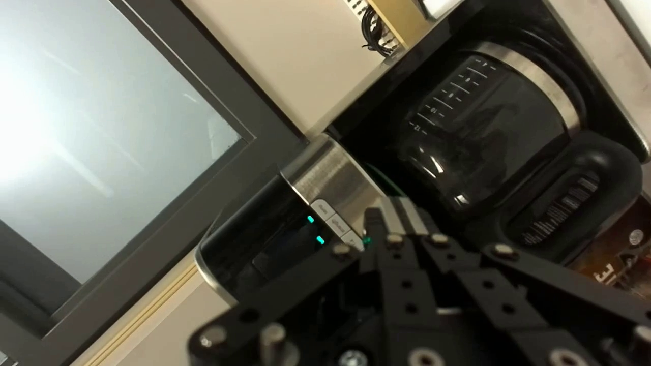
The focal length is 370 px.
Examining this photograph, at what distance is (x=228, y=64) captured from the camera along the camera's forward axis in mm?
614

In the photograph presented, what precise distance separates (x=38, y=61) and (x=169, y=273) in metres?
0.41

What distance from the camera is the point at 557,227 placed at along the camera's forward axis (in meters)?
0.28

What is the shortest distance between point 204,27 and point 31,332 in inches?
22.03

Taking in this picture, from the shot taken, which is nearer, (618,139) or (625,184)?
(625,184)

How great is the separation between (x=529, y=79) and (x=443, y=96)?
0.07m

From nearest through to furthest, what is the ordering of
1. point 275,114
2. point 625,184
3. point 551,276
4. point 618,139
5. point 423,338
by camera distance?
point 423,338
point 551,276
point 625,184
point 618,139
point 275,114

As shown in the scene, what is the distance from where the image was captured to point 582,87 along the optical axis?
0.968 ft

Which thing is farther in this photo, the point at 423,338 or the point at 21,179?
the point at 21,179

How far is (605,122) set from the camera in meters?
0.30

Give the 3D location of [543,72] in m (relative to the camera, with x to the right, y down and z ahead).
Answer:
(0.171, -0.087, 0.293)

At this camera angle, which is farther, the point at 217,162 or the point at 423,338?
the point at 217,162

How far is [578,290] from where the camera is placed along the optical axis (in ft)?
0.34

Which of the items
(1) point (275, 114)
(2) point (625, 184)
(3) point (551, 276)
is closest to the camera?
(3) point (551, 276)

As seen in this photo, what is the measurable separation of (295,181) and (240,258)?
0.07 m

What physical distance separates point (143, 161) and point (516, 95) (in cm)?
60.1

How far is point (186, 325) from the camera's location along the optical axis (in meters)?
0.57

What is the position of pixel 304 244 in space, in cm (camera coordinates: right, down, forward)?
(-1.4, 4.4, 27.0)

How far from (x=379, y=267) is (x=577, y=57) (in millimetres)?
278

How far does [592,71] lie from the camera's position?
29.0 cm

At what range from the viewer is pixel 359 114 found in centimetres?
32.0

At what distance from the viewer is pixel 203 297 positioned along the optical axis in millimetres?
570

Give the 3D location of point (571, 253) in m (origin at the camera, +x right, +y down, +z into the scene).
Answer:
(0.177, 0.050, 0.269)
